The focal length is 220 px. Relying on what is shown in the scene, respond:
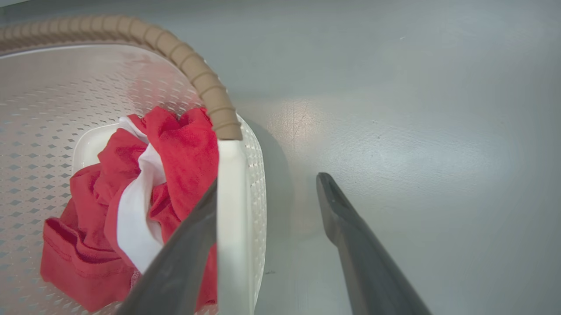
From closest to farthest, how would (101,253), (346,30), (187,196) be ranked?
(187,196) < (101,253) < (346,30)

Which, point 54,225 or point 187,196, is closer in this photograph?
point 187,196

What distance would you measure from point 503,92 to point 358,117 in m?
0.141

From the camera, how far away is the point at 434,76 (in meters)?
0.211

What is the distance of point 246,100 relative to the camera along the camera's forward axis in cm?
24.4

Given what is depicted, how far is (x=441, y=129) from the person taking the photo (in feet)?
0.696

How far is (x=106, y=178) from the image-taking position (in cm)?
17.9

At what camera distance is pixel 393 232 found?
0.708 feet

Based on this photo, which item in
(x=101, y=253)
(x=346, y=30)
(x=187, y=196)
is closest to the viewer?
(x=187, y=196)

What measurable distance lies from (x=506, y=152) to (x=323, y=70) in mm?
200

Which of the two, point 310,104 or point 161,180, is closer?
point 161,180

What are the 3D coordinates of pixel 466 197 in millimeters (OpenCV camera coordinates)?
(184, 23, 206)

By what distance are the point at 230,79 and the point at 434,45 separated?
216 mm

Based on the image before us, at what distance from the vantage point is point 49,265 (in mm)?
191

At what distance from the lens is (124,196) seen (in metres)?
0.157

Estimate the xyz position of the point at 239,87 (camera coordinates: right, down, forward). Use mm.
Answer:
(-46, -100, 244)

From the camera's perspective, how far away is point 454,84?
20.7cm

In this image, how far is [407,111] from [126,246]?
0.276m

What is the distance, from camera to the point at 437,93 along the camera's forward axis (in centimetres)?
21.1

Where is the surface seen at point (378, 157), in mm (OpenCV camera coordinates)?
(102, -19, 223)

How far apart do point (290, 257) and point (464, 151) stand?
0.671 feet

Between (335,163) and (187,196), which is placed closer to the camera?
(187,196)

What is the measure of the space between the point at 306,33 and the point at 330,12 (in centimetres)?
3.3
